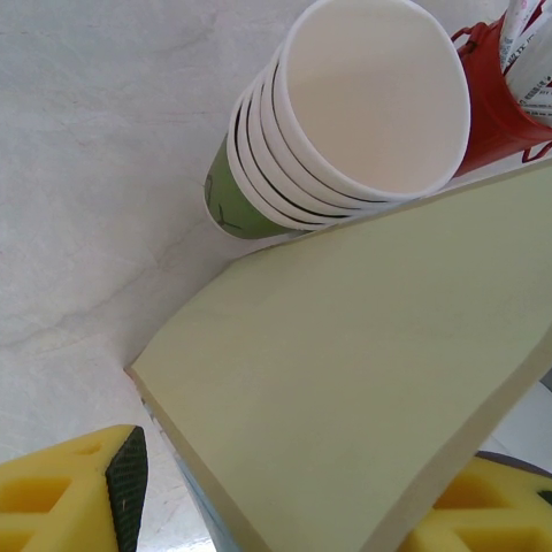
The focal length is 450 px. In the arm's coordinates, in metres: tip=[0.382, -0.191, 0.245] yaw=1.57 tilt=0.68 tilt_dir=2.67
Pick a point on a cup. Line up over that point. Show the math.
Cup: pixel (372, 100)
Where the gripper would land: (239, 448)
Error right in the image: about 0.095 m
Error up in the image: about 0.134 m
Image right, in the arm's axes = (cos(yaw), sin(yaw)) = (cos(1.57), sin(1.57)) = (0.001, 1.000)
Image up, in the arm's axes = (-sin(yaw), cos(yaw)) = (-1.000, 0.001)
Move = error right * image right + error up * image up = 0.095 * (0.001, 1.000) + 0.134 * (-1.000, 0.001) = (-0.134, 0.095) m
New position = tip + move = (0.382, -0.191) + (-0.134, 0.095) = (0.248, -0.096) m
Distance to move = sqrt((-0.134)^2 + 0.095^2) = 0.164 m
Lined up already (within 0.02 m)? 0.164 >= 0.02, so no
